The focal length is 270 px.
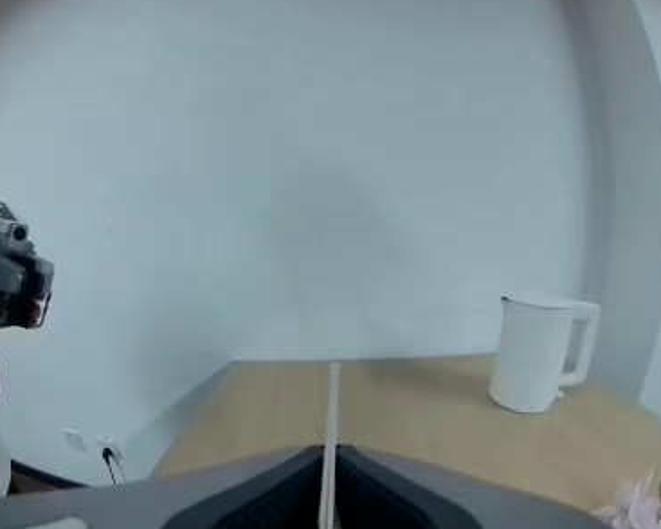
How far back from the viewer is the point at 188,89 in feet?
2.203

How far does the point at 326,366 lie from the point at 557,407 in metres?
0.564

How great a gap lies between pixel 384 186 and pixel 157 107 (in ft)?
2.213

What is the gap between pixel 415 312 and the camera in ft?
2.399

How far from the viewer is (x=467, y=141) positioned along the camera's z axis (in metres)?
0.712

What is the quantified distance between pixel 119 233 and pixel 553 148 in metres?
1.345

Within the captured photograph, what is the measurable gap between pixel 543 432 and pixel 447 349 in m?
0.388

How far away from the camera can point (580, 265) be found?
0.750 metres

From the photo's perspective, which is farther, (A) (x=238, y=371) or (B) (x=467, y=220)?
(B) (x=467, y=220)

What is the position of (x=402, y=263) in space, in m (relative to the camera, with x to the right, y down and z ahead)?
(0.193, -0.005, 0.723)

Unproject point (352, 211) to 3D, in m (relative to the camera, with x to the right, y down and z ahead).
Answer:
(0.056, -0.138, 0.710)

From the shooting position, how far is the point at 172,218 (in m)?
0.689

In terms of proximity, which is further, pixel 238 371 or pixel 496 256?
pixel 496 256

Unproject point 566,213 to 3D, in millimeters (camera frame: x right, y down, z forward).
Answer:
(763, -198, 737)

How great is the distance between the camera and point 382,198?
71.2cm

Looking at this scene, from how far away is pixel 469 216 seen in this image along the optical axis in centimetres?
72.4

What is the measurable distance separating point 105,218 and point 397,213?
83.4cm

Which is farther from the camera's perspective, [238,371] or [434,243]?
[434,243]

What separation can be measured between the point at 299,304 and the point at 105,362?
68.5cm

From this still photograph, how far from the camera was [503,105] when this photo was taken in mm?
709

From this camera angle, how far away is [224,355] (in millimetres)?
714
